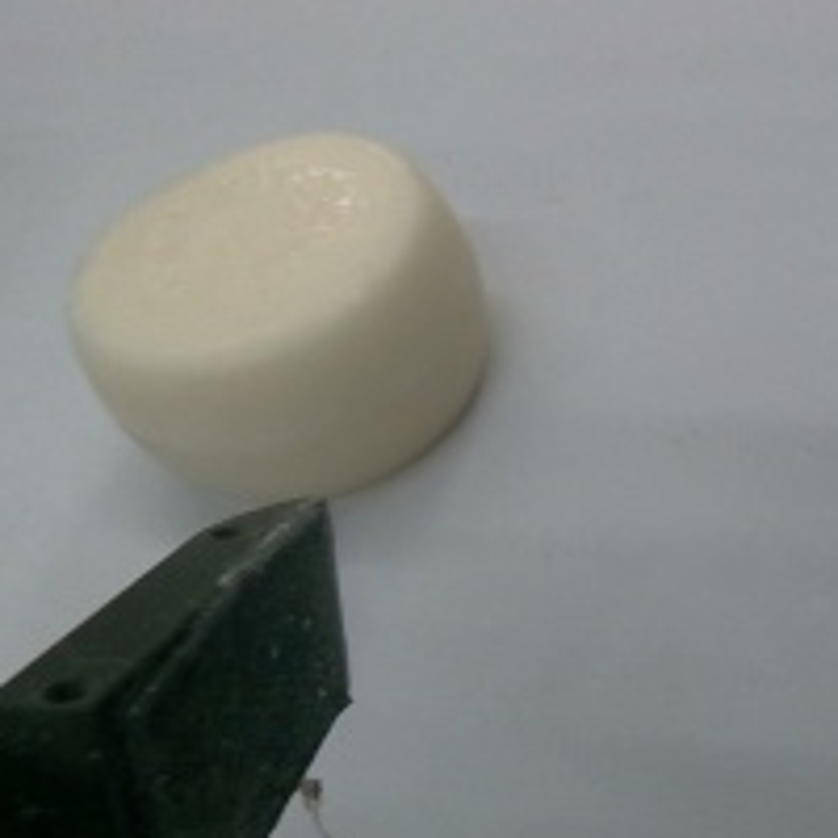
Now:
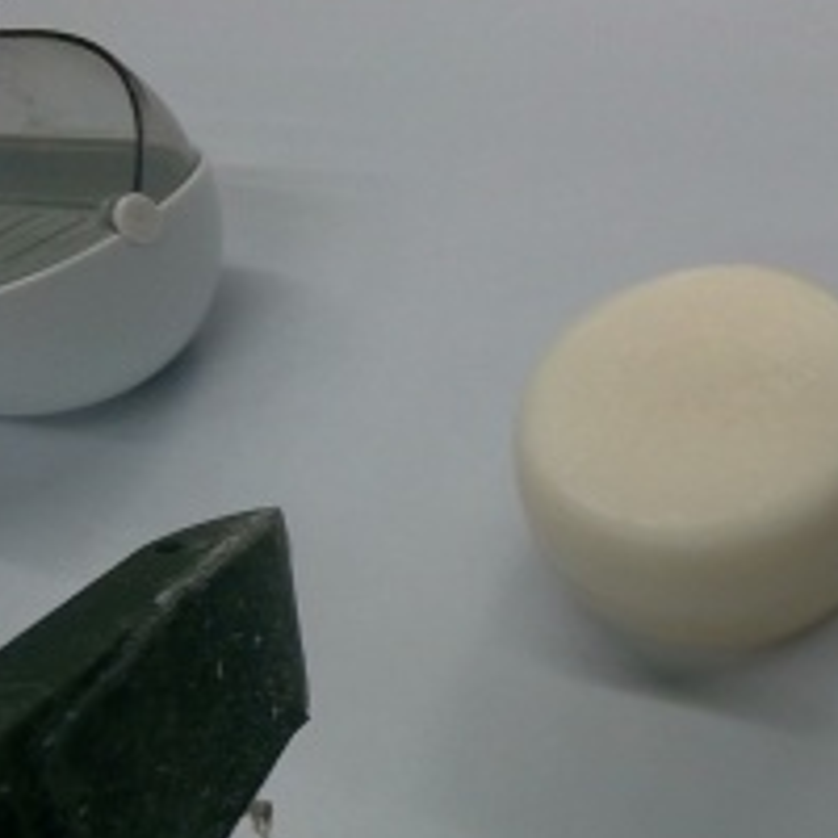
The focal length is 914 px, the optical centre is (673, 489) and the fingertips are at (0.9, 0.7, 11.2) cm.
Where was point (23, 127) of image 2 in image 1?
out of view
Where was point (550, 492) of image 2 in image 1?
[95, 345]
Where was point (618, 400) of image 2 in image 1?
[168, 257]
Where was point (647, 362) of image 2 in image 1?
[202, 223]
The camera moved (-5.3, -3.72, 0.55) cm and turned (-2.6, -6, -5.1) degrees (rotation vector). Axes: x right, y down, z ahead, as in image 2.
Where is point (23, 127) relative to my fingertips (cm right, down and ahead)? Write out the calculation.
In image 1: out of view, so can't triangulate
Depth by eye ≈ 22.3 cm
Right of the camera ≈ -16.0 cm
Down from the camera ≈ -8.9 cm
Offset = (right, down, depth) - fingertips = (-16.0, -8.9, 22.3) - (0.9, 0.7, 11.2) = (-16.9, -9.6, 11.1) cm
Between the fingers? no
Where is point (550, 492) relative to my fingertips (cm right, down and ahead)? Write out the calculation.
In image 1: (95, 345)
Lens distortion: small
Without the rotation = (95, 345) rotated by (2.6, 6, 5.1) degrees = (232, 267)
Disparity in x = 232 - 550 = -318 px
Pixels from centre = 232 - 673 = -441 px
Depth = (focal length · move right - pixels from centre · move ahead) / disparity = (914 · (-5.3) - (-441) · 0.55) / (-318) = (-4844.2 - (-242.55)) / (-318) = -4601.65 / (-318) = 14.5 cm
Right of the camera = (x - centre x) · depth / focal length = (550 - 673) · 14.5 / 914 = -2.0 cm
Down from the camera = (y - centre y) · depth / focal length = (492 - 489) · 14.5 / 914 = 0.0 cm
Offset = (right, down, depth) - fingertips = (-2.0, 0.0, 14.5) - (0.9, 0.7, 11.2) = (-2.9, -0.7, 3.3) cm
Between the fingers? no
